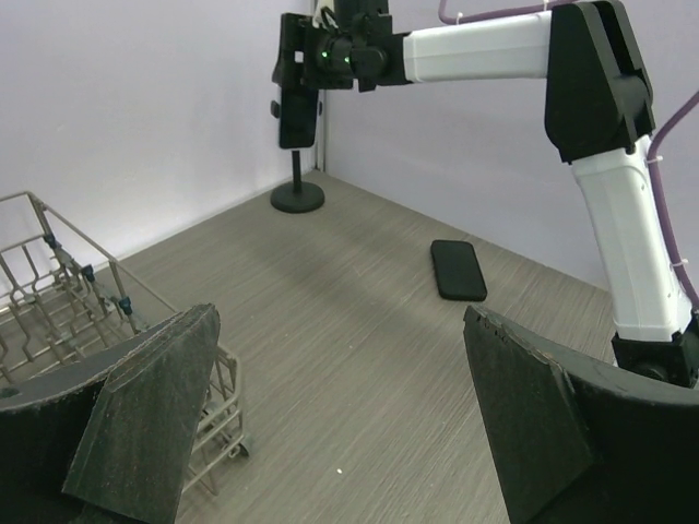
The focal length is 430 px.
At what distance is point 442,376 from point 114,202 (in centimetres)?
58.2

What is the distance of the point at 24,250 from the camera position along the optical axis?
0.59 metres

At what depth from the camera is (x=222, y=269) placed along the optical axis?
2.314 feet

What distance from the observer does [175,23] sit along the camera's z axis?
656mm

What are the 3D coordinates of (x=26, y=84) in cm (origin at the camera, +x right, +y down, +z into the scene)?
(-41.3, -22.9, 54.1)

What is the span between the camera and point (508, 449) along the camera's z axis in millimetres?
112

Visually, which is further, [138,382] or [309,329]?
[309,329]

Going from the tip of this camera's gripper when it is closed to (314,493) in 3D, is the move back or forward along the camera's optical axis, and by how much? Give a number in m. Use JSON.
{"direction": "forward", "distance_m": 0.278}

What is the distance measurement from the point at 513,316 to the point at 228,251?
47.7 centimetres

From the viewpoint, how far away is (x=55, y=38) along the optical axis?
54.4 centimetres

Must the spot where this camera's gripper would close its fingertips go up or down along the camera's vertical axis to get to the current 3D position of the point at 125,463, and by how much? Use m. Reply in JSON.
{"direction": "down", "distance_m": 0.022}

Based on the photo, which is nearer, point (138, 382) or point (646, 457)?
point (646, 457)

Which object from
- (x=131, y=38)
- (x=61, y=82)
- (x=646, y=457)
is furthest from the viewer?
(x=131, y=38)

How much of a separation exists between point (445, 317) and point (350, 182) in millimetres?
487

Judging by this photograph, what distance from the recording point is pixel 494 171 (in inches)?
30.57

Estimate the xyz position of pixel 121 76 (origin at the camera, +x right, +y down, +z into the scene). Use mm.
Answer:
(-339, -277, 628)

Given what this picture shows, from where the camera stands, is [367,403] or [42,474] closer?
[42,474]

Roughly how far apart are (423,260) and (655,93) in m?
0.41

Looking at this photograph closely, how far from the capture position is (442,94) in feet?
2.54

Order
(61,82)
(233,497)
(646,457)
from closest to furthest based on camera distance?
(646,457) → (233,497) → (61,82)

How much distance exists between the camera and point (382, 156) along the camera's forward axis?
0.92 m

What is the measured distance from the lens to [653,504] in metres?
0.06

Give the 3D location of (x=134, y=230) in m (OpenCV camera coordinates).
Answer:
(-0.380, -0.059, 0.751)

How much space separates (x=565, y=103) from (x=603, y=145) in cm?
4.9

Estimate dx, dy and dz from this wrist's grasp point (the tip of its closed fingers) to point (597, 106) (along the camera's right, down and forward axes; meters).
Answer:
(0.208, -0.148, 0.201)

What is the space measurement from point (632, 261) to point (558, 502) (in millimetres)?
380

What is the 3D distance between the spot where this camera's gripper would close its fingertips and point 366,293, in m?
0.53
